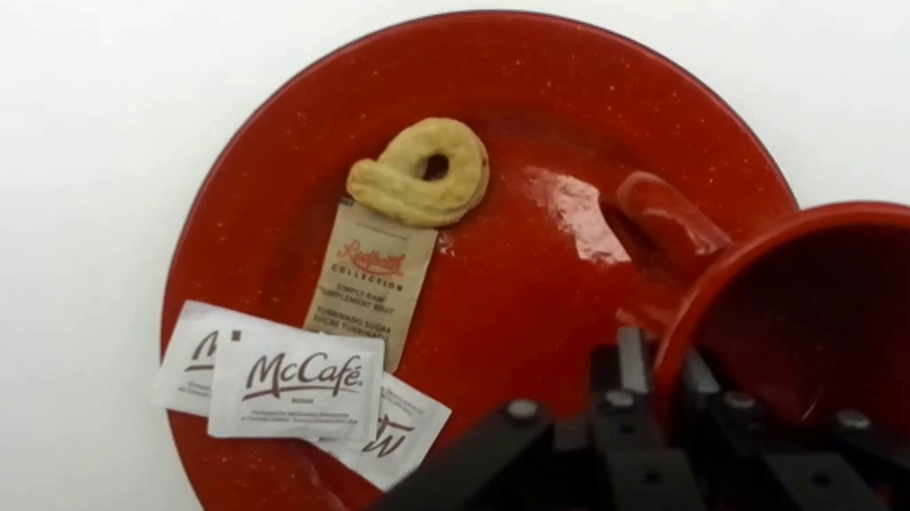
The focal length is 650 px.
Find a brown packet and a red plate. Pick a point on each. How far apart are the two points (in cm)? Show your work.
Brown packet: at (370, 289), depth ≈ 26.6 cm
Red plate: at (489, 65), depth ≈ 25.0 cm
Offset in the image plane ≈ 9.9 cm
Depth offset = 26.6 - 25.0 = 1.6 cm
Straight-line distance = √(offset in the image plane² + depth offset²) = √(9.9² + 1.6²) = 10.0 cm
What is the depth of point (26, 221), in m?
0.27
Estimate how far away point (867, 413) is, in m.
0.19
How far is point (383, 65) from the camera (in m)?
0.25
